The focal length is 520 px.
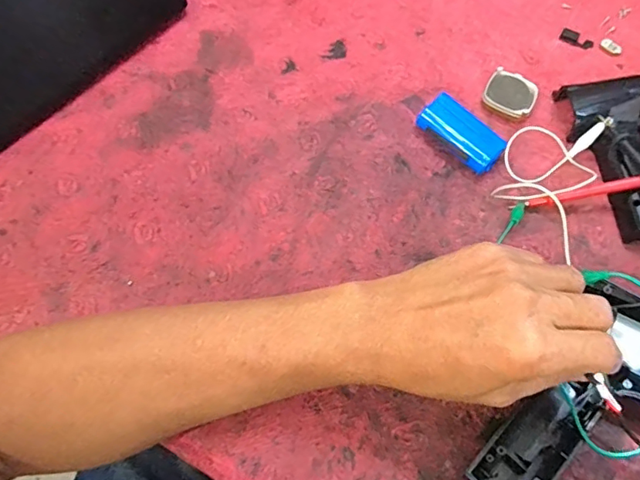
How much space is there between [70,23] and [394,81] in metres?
0.338

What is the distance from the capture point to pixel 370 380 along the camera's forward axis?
0.267m

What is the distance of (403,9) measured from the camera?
47.8 cm

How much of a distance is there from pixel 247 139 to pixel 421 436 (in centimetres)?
25.3

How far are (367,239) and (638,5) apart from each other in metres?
0.390

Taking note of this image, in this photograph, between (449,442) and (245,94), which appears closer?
(449,442)

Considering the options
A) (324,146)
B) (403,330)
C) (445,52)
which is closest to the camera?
(403,330)

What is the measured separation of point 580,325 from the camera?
0.235m

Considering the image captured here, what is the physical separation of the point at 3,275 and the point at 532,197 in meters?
0.367

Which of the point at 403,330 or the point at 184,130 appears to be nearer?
the point at 403,330

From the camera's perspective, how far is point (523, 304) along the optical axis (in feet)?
0.756

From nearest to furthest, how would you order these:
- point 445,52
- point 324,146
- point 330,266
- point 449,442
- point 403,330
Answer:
point 403,330, point 449,442, point 330,266, point 324,146, point 445,52

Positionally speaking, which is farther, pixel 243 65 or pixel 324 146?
pixel 243 65

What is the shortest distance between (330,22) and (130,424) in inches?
14.58

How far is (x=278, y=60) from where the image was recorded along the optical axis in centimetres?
45.6

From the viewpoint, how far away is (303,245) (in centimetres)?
36.0

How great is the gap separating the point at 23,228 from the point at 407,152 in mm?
274

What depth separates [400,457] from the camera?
305mm

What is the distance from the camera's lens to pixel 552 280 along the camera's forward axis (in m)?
0.252

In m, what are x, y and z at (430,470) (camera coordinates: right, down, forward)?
(0.064, 0.134, 0.302)

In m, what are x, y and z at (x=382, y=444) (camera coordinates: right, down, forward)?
(0.037, 0.121, 0.308)

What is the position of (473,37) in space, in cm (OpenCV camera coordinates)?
(14.1, -18.6, 46.4)

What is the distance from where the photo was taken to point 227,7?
0.489 meters
